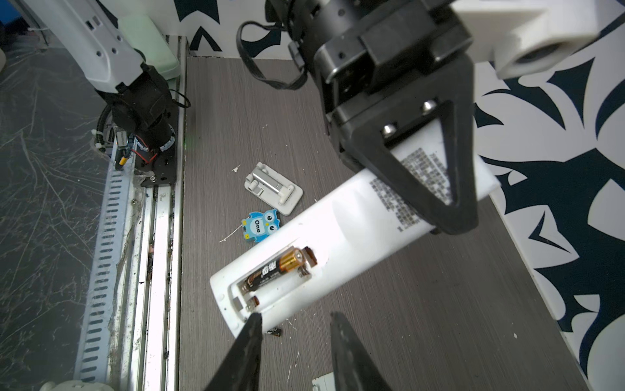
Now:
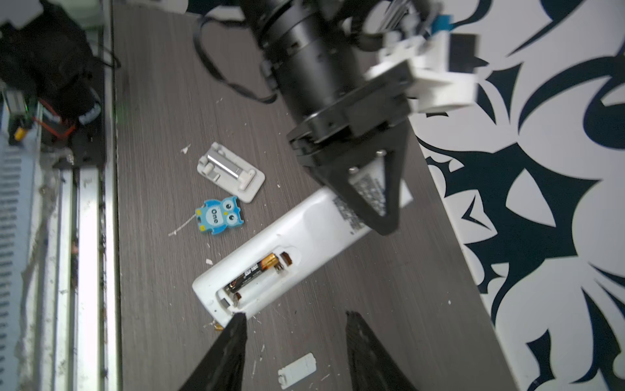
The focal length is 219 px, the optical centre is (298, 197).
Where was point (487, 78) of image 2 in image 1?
[549, 80]
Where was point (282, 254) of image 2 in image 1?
[305, 250]
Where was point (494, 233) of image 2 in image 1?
[575, 256]
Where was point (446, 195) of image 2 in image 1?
[507, 211]
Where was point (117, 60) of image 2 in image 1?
[188, 101]
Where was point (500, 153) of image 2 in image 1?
[574, 161]
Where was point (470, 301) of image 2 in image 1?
[547, 339]
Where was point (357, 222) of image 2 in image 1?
moved
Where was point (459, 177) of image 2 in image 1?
[522, 190]
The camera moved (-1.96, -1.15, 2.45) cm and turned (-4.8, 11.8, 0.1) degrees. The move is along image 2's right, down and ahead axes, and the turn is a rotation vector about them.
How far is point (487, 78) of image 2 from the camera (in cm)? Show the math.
Same point in image 1: (549, 80)
Lens distortion: small, but non-square pixels can throw off triangulation
Depth by eye ≈ 50.5 cm
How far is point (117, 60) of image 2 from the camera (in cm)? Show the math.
Same point in image 1: (188, 101)
Lens distortion: small, but non-square pixels can throw off triangulation
Depth by eye ≈ 40.3 cm
